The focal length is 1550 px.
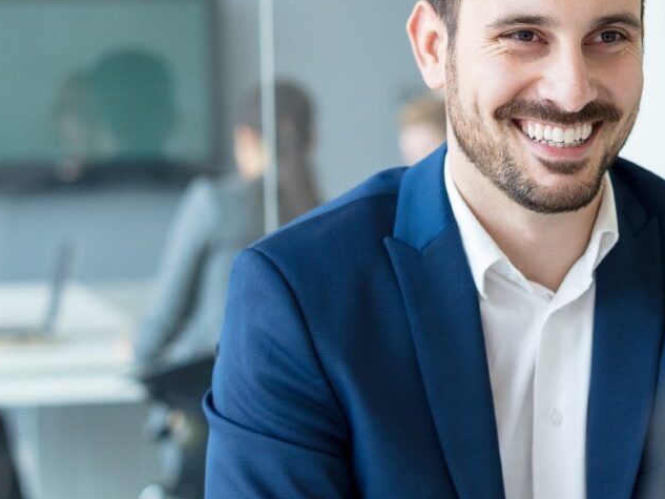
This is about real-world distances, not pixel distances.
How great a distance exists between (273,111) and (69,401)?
0.81 metres

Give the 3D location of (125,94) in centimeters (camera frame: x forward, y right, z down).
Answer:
(352, -47, -35)

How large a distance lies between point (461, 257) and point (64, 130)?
6.80 feet

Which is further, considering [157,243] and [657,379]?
[157,243]

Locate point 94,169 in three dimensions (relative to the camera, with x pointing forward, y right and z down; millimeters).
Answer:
(3529, -540, -180)

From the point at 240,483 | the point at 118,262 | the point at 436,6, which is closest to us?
the point at 240,483

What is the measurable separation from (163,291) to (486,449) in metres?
2.11

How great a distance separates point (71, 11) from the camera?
11.4 feet

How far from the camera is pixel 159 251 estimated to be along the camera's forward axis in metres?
3.55

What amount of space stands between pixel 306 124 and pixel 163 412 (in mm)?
738

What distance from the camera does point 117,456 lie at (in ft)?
11.6

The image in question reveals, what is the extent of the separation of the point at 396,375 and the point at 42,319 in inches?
84.0

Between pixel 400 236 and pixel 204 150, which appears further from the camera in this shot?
pixel 204 150

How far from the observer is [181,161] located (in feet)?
11.6

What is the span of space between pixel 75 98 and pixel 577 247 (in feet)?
6.78

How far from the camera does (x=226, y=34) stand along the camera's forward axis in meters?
3.55

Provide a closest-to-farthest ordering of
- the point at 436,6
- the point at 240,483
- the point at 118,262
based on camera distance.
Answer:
the point at 240,483, the point at 436,6, the point at 118,262

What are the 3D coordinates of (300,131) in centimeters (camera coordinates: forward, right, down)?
(359, -7, -27)

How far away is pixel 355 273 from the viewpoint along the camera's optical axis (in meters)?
1.56

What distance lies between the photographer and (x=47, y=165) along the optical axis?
3.49 meters

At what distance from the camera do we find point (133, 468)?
355 cm

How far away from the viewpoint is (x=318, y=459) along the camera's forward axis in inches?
57.7

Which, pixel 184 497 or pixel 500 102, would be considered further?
pixel 184 497
